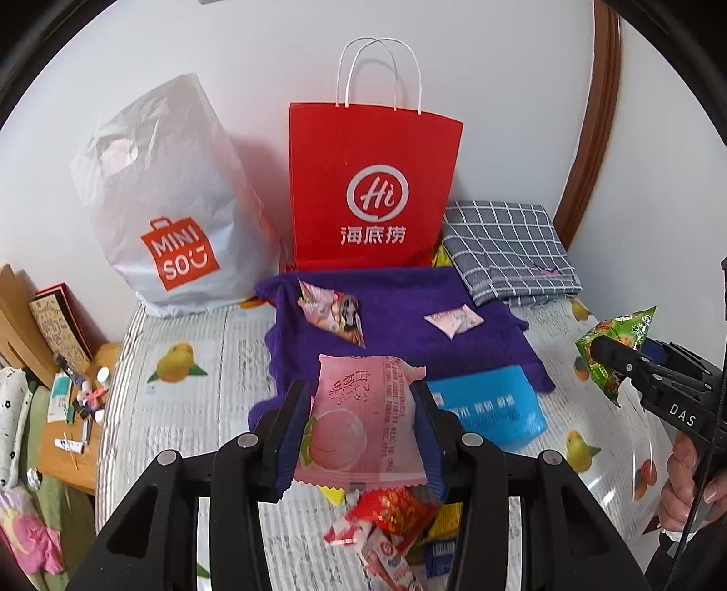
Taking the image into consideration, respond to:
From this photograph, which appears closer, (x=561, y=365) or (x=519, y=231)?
(x=561, y=365)

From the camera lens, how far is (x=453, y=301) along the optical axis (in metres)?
0.430

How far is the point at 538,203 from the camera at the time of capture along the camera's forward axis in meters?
0.552

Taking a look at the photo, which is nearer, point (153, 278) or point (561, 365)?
point (153, 278)

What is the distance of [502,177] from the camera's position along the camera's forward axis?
486mm

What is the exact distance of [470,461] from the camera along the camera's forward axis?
6.6 centimetres

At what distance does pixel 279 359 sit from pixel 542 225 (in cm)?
61.9

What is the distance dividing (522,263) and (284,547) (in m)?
0.559

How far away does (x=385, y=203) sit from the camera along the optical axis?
0.354 metres

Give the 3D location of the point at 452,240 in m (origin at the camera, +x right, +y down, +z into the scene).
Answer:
(0.162, -0.128, 0.446)

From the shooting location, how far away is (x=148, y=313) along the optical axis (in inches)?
13.97

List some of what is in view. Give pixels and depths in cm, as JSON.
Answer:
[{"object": "upright red paper bag", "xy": [373, 182], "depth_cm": 32.9}, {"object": "pink peach snack packet", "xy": [359, 418], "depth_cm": 10.3}]

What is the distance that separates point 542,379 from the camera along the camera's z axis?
1.044 ft

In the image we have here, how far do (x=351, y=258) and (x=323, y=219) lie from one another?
0.266ft

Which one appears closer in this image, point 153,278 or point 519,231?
point 153,278

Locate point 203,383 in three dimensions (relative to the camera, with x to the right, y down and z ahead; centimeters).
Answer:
(-18.6, 8.2, 29.4)

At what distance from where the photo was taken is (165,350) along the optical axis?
1.035 ft

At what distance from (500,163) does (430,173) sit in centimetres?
26.7
